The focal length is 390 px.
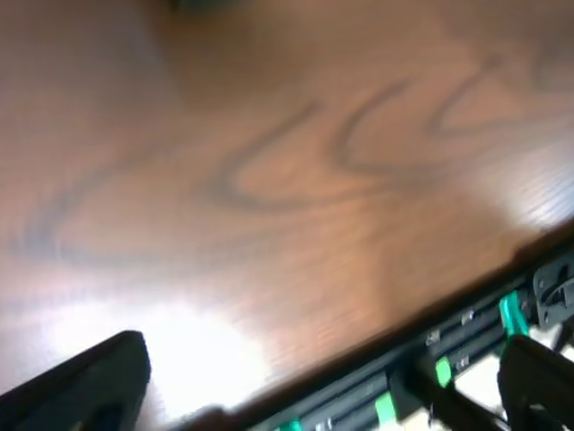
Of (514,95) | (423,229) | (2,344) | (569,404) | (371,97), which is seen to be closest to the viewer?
(569,404)

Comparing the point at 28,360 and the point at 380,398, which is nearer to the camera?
the point at 28,360

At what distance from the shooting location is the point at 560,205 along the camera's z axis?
39.9 cm

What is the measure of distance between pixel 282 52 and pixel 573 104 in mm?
331

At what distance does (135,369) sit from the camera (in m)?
0.094

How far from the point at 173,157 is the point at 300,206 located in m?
0.096

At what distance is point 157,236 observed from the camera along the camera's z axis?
0.261 m

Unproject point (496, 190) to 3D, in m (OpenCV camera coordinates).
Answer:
(0.206, -0.024, 0.363)

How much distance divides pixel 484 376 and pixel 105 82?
0.407 meters

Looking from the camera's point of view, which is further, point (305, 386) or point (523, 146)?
point (523, 146)

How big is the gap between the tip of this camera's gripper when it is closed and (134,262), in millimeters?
194

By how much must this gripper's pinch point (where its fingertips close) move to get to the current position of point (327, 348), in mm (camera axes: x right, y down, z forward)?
(26, 75, 221)

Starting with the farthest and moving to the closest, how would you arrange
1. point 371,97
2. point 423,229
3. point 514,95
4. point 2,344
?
point 514,95 → point 423,229 → point 371,97 → point 2,344

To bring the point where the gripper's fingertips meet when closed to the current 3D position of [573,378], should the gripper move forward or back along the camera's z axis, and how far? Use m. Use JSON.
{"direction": "back", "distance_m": 0.030}

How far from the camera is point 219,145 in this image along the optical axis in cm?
26.8

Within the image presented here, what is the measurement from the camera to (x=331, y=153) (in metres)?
0.298

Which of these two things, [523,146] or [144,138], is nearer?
[144,138]

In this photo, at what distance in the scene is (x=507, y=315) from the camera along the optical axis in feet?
1.149

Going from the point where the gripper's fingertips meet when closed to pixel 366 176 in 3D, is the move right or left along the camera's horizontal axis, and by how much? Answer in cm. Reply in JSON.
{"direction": "right", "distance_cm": 5.7}

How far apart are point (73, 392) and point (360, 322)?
27.8 centimetres

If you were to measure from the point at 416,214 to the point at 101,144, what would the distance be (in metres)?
0.246

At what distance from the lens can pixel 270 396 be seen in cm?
30.2

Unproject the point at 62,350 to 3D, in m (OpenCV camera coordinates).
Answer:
(-0.137, 0.083, 0.249)

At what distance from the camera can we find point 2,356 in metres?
0.239

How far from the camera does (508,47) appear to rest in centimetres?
35.0

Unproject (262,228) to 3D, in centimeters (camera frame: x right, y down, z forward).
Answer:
(-1.7, 0.9, 28.5)

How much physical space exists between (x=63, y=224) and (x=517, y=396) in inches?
9.68
